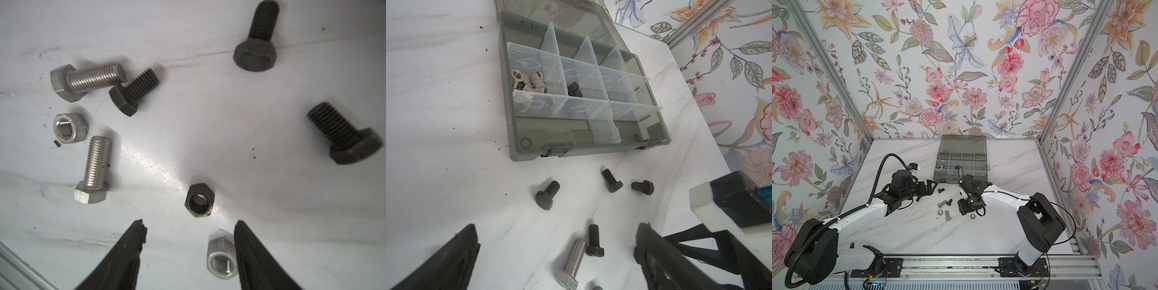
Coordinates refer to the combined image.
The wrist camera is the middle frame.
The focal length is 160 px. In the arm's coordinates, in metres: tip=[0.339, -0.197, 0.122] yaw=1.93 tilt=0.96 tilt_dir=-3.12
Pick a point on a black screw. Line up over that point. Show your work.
Black screw: at (594, 238)
Spot straight below the gripper: (513, 226)
Gap right in the picture ~ 0.103 m
Gap up in the picture ~ -0.015 m
Picture right, in the arm's axes = (cos(yaw), sin(yaw)) = (cos(1.93), sin(1.93)) = (-0.352, 0.936)
Picture up, in the arm's axes = (-sin(yaw), cos(yaw)) = (-0.936, -0.352)
Move = gap right * picture right + gap up * picture up = 0.103 * (-0.352, 0.936) + (-0.015) * (-0.936, -0.352) = (-0.022, 0.102) m
Goal = tip + move = (0.339, -0.197) + (-0.022, 0.102) = (0.317, -0.095) m
Distance to move = sqrt((-0.022)**2 + 0.102**2) = 0.104 m
Lined up before the move (within 0.02 m)? 0.104 >= 0.02, so no
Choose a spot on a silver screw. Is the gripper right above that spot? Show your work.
Silver screw: at (575, 256)
Spot straight below the gripper: (513, 226)
Gap right in the picture ~ 0.074 m
Gap up in the picture ~ -0.031 m
Picture right, in the arm's axes = (cos(yaw), sin(yaw)) = (cos(1.93), sin(1.93)) = (-0.352, 0.936)
Picture up, in the arm's axes = (-sin(yaw), cos(yaw)) = (-0.936, -0.352)
Move = gap right * picture right + gap up * picture up = 0.074 * (-0.352, 0.936) + (-0.031) * (-0.936, -0.352) = (0.003, 0.080) m
Goal = tip + move = (0.339, -0.197) + (0.003, 0.080) = (0.342, -0.117) m
Distance to move = sqrt(0.003**2 + 0.080**2) = 0.080 m
Lined up (within 0.02 m)? 0.080 >= 0.02, so no
